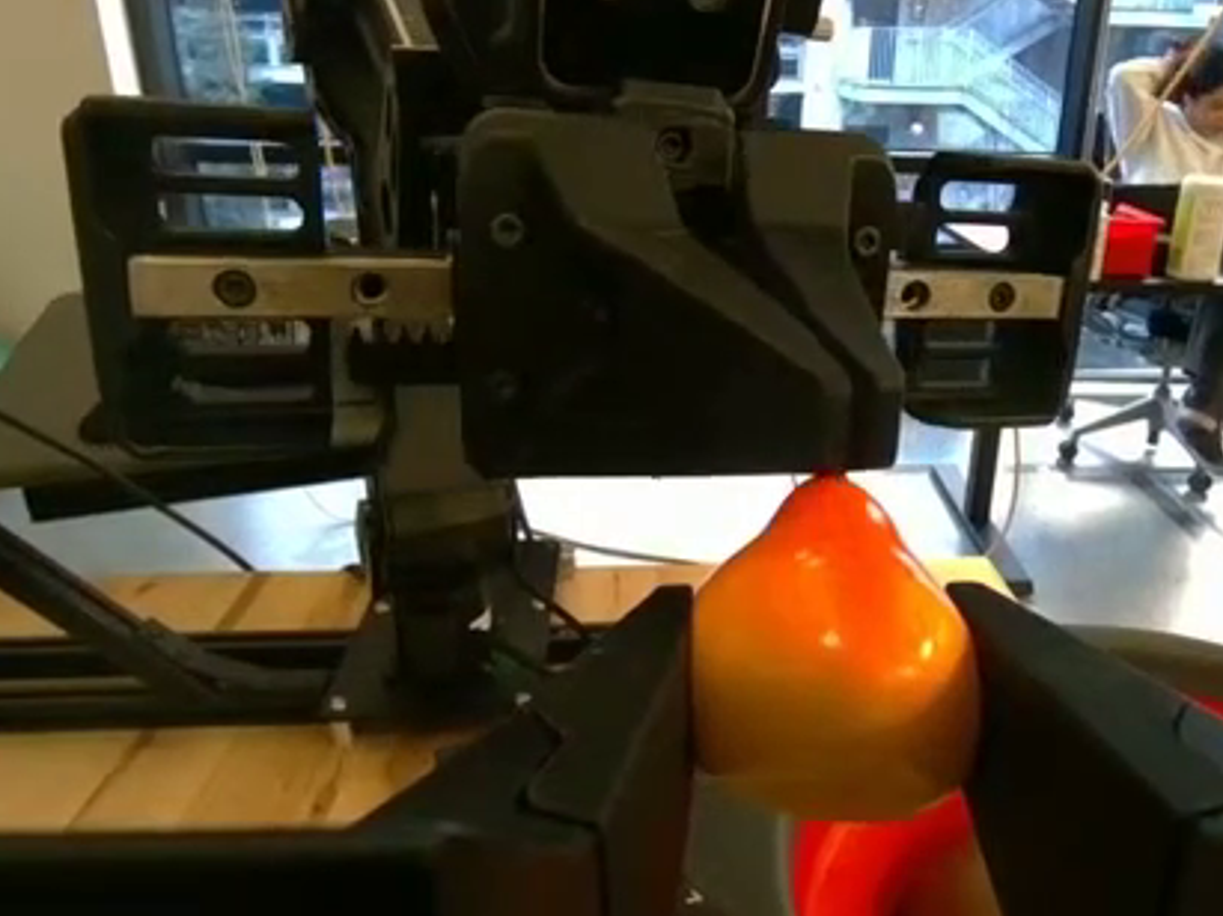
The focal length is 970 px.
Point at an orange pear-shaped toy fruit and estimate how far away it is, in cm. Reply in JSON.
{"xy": [831, 658], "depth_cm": 8.6}
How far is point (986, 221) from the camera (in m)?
0.198
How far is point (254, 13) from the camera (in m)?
3.232
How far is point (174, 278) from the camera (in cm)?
14.7
